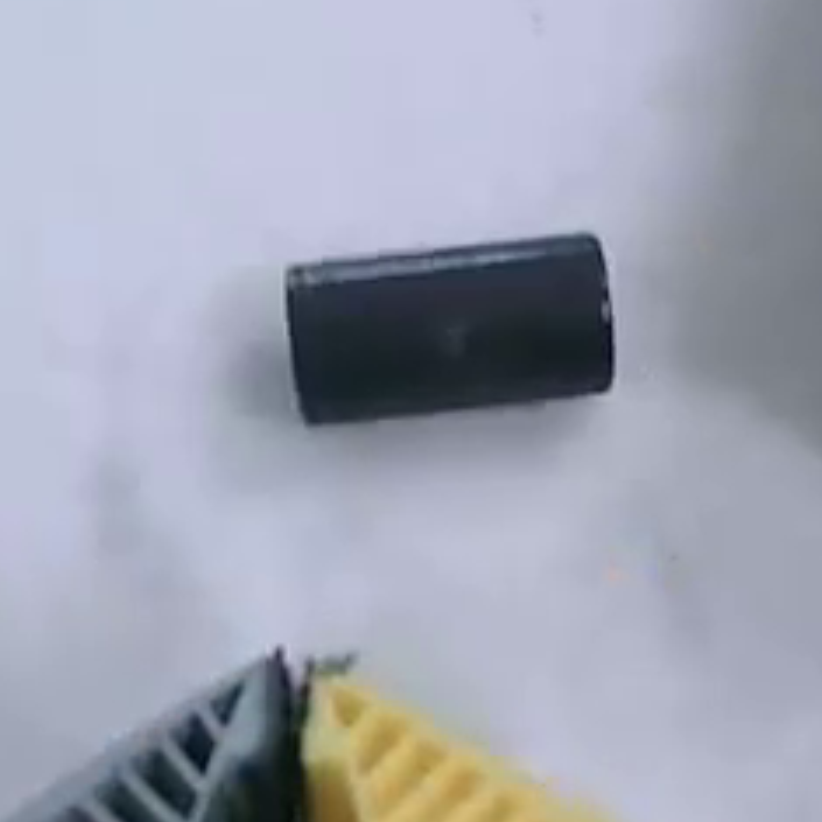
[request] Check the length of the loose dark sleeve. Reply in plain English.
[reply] In real life, the loose dark sleeve is about 1.4 inches long.
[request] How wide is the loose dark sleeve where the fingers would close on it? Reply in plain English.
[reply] The loose dark sleeve has a width of 0.7 inches.
